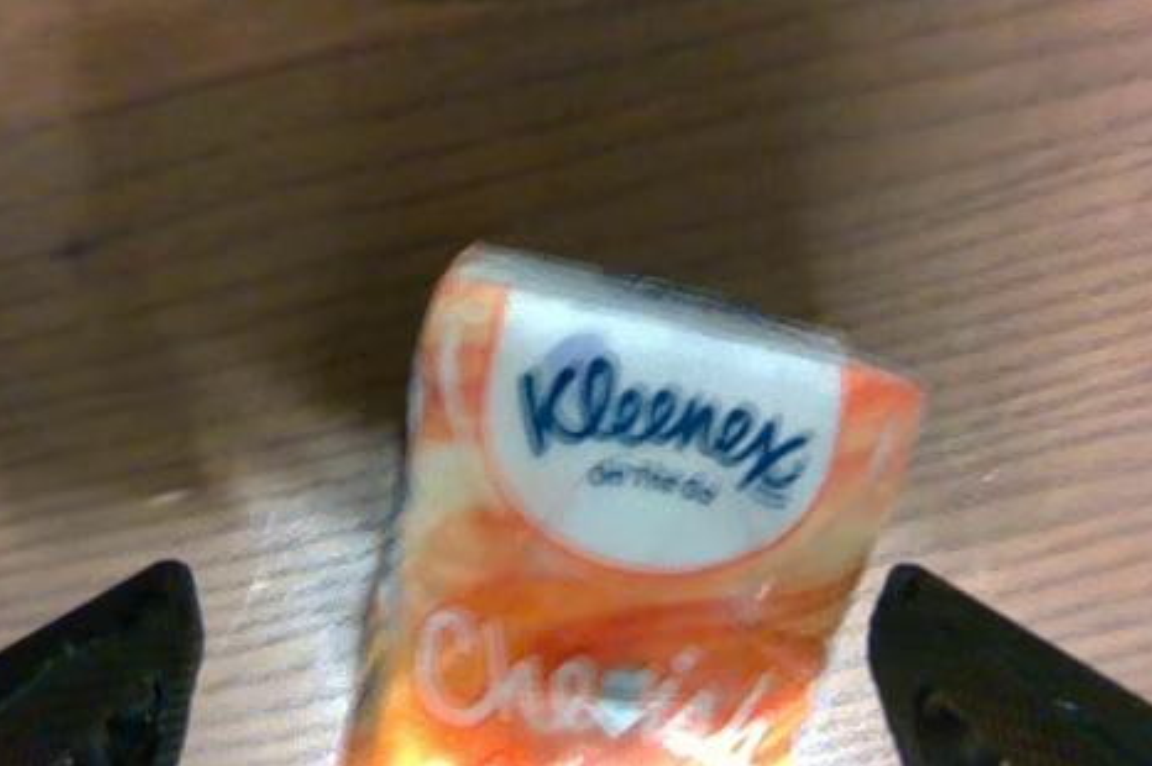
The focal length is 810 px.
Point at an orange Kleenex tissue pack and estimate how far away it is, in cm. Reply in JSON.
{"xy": [658, 438], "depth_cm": 7.7}
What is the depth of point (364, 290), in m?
0.104
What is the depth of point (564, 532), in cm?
7.9
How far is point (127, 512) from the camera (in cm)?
10.9
